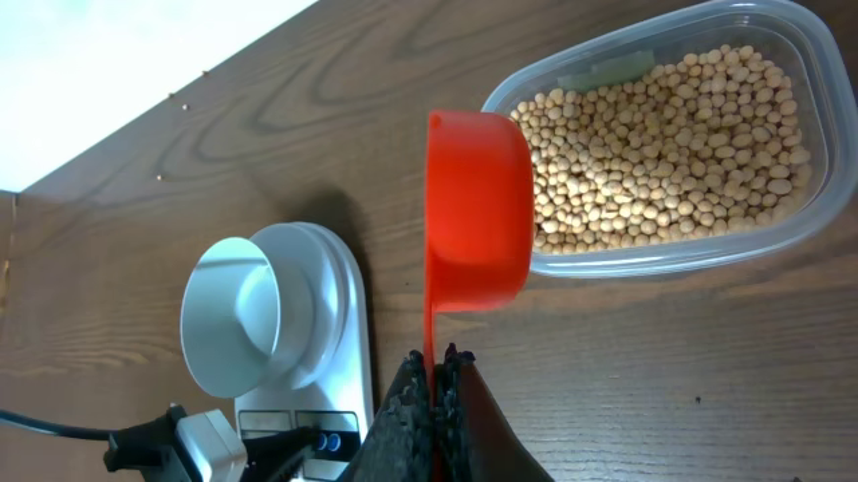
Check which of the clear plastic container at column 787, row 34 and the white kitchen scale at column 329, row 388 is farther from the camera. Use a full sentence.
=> Of the clear plastic container at column 787, row 34 and the white kitchen scale at column 329, row 388, the one sitting further away is the white kitchen scale.
